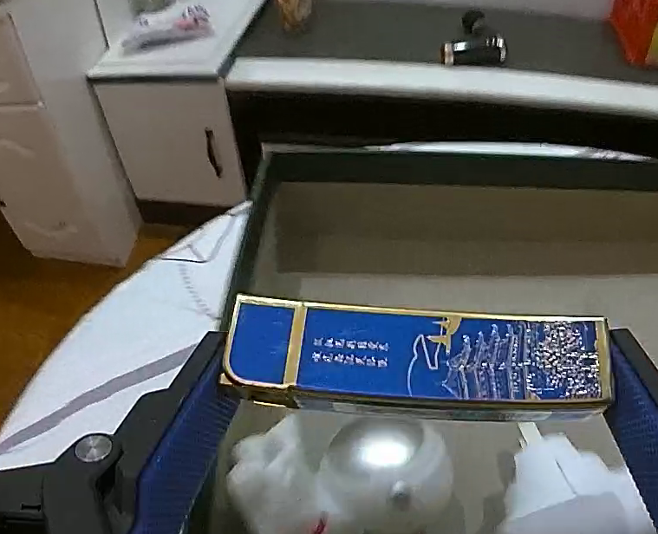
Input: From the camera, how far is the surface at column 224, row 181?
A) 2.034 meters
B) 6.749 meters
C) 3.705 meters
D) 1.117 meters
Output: D) 1.117 meters
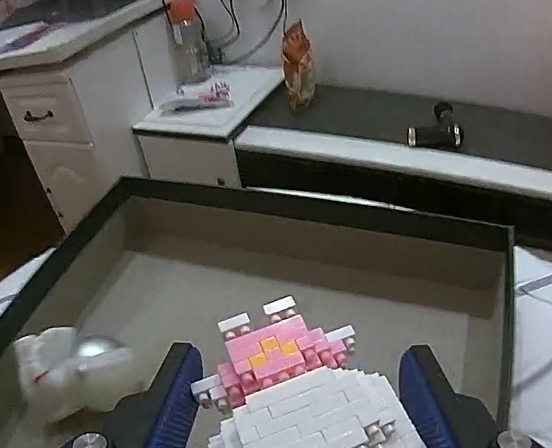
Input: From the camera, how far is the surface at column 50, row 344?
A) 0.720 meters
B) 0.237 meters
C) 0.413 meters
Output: B) 0.237 meters
